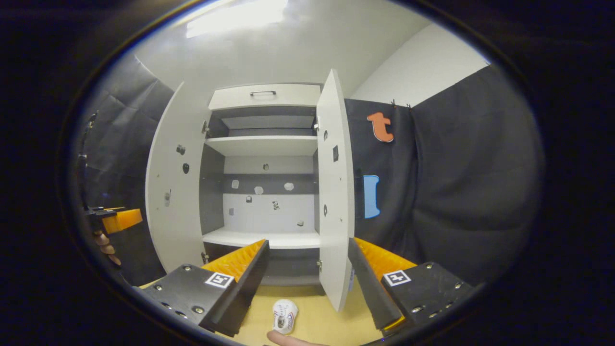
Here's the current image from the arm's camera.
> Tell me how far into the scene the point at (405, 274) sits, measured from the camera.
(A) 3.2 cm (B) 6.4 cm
B
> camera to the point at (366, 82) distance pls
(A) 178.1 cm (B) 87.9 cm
A
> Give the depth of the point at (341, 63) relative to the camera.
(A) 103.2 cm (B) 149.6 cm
B
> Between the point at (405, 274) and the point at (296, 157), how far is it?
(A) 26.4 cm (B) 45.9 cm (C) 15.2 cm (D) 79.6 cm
D
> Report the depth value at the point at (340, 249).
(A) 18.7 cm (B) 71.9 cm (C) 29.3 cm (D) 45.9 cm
C
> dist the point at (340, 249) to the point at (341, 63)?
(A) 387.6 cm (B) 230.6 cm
B
